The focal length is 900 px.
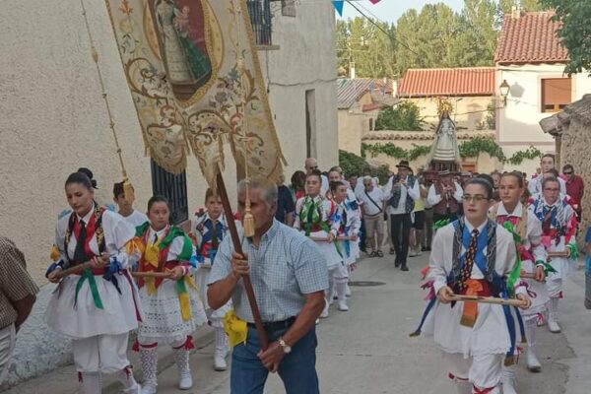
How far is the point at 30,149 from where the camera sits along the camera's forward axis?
846 cm

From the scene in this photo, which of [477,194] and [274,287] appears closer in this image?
[274,287]

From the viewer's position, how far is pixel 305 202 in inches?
443

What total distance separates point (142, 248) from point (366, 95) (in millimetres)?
38495

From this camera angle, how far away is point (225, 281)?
4840 mm

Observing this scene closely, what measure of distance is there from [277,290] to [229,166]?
8.76 metres

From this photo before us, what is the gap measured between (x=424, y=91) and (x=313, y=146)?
3393 centimetres

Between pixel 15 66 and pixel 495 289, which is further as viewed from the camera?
pixel 15 66

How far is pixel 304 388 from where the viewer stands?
5.02m

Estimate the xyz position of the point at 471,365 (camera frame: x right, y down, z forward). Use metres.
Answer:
(1.25, 1.20, 6.38)

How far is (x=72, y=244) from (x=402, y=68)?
66471 mm

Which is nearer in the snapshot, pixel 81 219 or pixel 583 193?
pixel 81 219

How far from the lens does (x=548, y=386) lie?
788 centimetres

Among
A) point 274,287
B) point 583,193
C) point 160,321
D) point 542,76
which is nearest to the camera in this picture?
point 274,287

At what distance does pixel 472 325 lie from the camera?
6.25 meters

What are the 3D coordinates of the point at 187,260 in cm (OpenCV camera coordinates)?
(-94, 55, 785)

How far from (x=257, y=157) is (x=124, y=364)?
268 cm

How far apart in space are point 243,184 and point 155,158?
967 millimetres

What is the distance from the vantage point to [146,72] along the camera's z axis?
5.45m

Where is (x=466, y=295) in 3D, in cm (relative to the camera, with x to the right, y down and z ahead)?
(120, 69, 630)

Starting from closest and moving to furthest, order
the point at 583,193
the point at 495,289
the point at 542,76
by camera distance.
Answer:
the point at 495,289, the point at 583,193, the point at 542,76

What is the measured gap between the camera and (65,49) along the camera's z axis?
9164mm

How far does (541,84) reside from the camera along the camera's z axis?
38.2 m
